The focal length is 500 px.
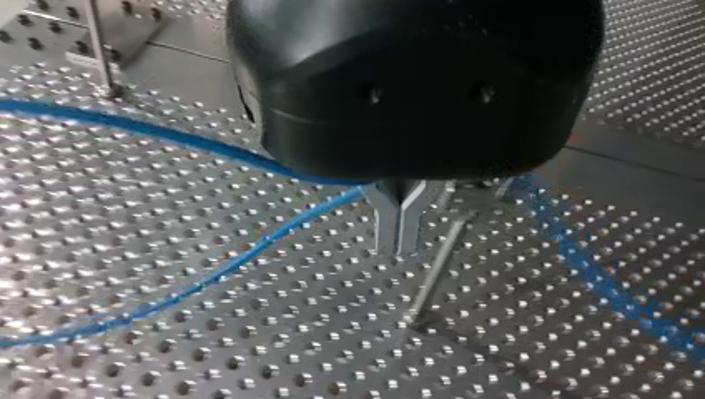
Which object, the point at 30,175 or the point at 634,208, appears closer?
the point at 30,175

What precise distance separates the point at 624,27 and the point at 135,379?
0.688m

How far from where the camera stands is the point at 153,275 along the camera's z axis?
31.8cm

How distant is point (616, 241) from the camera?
0.403 meters

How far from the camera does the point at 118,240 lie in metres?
0.332

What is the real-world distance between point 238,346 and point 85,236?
0.426 feet

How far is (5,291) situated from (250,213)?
0.500ft

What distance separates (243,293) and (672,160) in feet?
1.386

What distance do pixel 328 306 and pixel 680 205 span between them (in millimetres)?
334

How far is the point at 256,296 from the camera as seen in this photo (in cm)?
31.9

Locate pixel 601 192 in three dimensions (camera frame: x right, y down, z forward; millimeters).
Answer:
(211, -20, 441)

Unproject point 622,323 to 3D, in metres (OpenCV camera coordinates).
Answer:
(0.182, 0.075, 0.349)

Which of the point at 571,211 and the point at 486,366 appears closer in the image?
the point at 486,366

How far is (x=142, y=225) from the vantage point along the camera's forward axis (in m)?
0.340

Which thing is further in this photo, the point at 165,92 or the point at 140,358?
the point at 165,92

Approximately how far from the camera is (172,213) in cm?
35.0

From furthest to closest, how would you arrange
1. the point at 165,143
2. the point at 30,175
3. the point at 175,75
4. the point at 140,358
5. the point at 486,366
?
the point at 175,75 → the point at 165,143 → the point at 30,175 → the point at 486,366 → the point at 140,358

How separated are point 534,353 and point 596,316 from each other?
0.200ft

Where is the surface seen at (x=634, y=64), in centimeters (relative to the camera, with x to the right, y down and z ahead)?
(32.7, -17.9, 60.0)

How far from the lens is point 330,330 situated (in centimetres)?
31.1

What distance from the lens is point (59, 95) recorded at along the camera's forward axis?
412 mm

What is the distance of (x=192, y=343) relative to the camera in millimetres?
293

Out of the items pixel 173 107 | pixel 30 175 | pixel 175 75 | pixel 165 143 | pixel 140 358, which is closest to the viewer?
pixel 140 358
